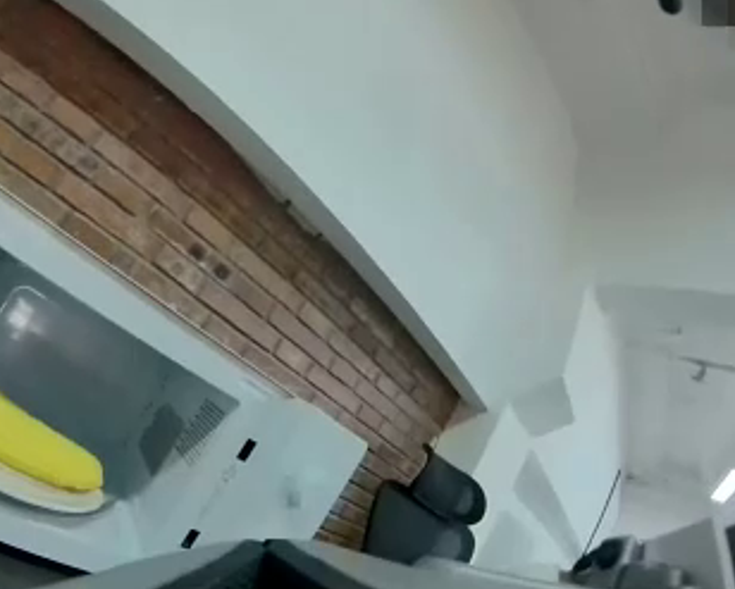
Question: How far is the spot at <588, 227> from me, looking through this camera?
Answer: Around 69.9in.

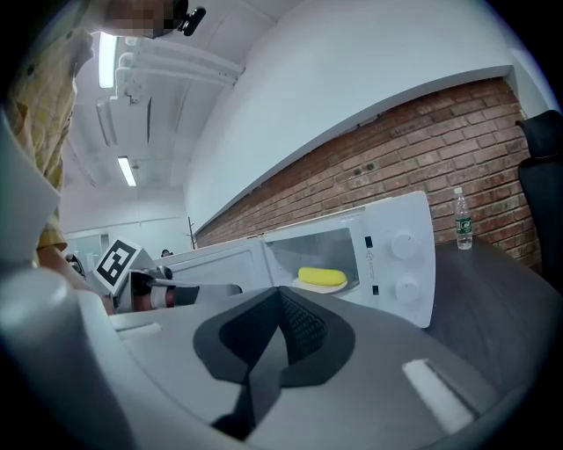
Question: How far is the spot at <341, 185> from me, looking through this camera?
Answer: Around 27.1in.

